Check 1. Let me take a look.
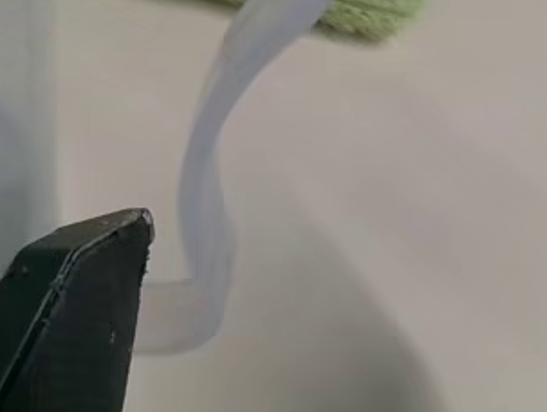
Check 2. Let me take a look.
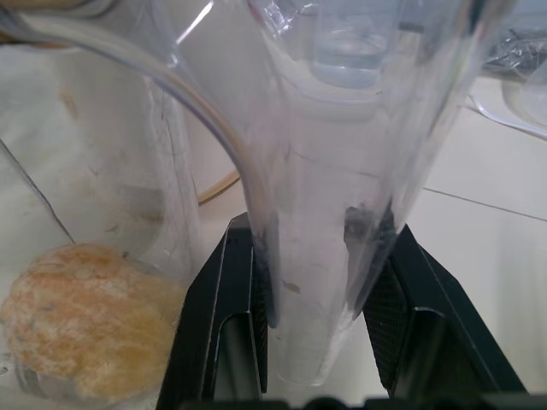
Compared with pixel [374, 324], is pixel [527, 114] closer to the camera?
no
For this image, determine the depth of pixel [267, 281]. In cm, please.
7.0 centimetres
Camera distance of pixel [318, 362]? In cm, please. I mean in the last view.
9.6 centimetres
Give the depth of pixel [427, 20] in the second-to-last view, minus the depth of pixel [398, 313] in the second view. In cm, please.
15.9 centimetres
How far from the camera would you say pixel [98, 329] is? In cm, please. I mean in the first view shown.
8.0 centimetres
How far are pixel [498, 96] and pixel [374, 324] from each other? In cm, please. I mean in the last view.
39.0 centimetres
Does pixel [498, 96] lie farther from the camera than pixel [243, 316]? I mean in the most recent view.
yes
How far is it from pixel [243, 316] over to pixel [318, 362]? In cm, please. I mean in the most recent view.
4.7 centimetres
